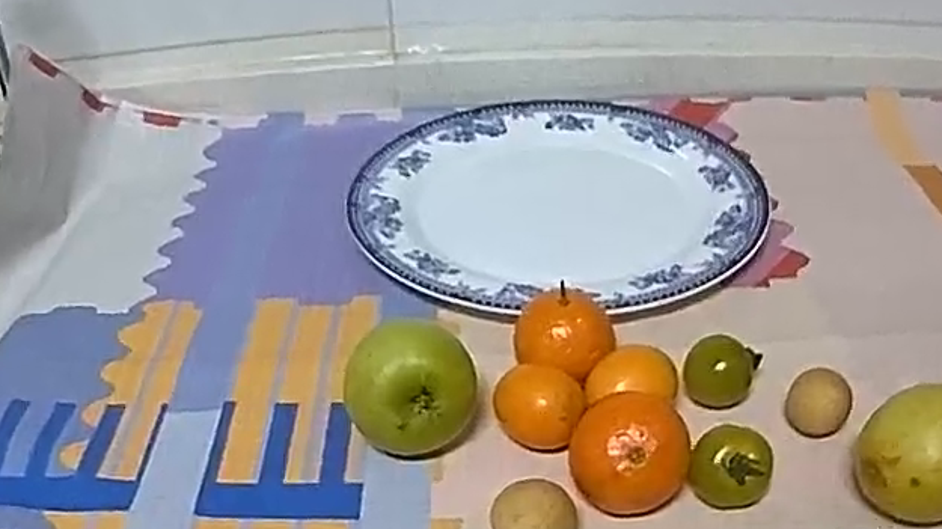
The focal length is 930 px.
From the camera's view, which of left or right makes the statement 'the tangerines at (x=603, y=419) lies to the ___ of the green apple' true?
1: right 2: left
1
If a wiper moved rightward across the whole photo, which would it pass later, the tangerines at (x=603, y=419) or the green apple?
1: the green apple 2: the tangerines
2
